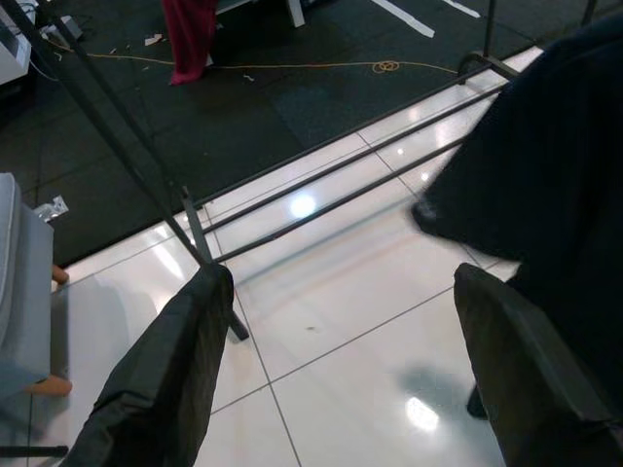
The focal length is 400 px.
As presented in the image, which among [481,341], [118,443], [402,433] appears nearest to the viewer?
[118,443]

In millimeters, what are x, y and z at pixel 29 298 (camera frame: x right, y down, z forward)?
(-604, 134, 842)

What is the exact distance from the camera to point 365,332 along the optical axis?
2.860 ft

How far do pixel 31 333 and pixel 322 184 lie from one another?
0.776m

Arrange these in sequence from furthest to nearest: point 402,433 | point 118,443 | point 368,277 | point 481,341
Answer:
point 368,277
point 402,433
point 481,341
point 118,443

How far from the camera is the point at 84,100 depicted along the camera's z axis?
538 mm

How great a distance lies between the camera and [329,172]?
1064mm

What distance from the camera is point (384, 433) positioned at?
0.750 m

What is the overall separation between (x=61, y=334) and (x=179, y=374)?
3.895 ft

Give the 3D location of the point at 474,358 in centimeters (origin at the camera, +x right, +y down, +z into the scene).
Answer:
(3.8, 3.0, 9.5)

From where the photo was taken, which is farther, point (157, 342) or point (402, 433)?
point (402, 433)

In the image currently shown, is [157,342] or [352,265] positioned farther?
[352,265]

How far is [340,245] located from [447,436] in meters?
0.484

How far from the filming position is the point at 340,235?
1037 mm

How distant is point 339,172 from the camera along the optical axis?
1175mm

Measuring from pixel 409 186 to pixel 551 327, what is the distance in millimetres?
1045

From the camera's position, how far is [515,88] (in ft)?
0.999

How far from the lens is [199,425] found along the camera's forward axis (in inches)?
3.06

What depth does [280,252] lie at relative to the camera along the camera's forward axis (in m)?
1.048

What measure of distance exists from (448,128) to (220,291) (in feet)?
4.007

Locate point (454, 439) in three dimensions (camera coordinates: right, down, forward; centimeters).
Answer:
(25.2, 37.0, 72.0)

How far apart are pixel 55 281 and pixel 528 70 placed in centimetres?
127.0

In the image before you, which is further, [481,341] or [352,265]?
[352,265]
